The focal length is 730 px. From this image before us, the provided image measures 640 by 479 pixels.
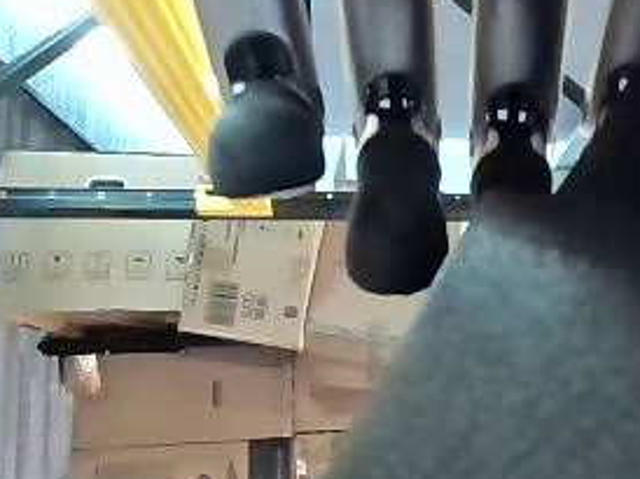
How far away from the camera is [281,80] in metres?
0.129

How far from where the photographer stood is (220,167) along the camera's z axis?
0.437 ft

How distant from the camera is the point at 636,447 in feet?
0.245

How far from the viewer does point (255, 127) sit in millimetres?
129

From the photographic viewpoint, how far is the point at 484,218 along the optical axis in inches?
3.97

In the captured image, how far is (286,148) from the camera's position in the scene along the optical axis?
13.0 centimetres

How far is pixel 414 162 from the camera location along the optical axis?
141 millimetres
